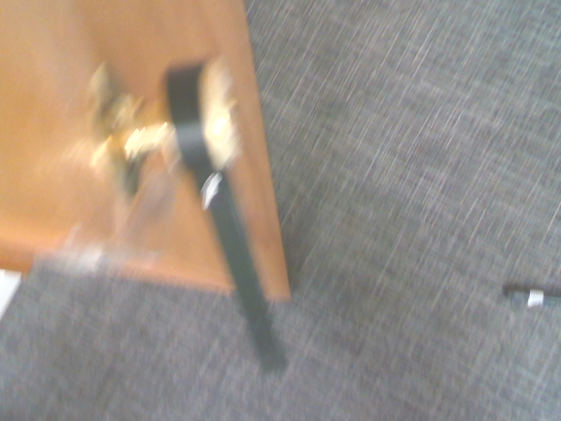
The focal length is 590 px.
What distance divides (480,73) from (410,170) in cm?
25.5

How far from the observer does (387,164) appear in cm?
123.5

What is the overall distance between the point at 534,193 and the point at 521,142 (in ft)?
0.359

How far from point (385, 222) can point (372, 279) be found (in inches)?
4.77

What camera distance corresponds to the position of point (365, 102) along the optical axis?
1.259 m

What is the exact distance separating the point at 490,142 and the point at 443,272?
11.35 inches

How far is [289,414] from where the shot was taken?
1.173 meters

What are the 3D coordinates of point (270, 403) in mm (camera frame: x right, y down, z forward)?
(-19, 382, 1180)

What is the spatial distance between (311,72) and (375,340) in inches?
22.93

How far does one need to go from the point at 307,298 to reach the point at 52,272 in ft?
1.798

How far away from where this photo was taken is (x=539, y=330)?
1.153 metres

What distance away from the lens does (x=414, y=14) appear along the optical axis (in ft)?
4.194

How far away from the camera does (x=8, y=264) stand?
3.978 feet

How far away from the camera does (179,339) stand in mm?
1222

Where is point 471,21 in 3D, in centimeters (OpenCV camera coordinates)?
(40.7, -40.4, 126.2)

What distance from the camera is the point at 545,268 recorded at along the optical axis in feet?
3.841

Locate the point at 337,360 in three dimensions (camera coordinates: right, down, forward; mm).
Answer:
(114, 299, 1180)

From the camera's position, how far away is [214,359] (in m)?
1.207
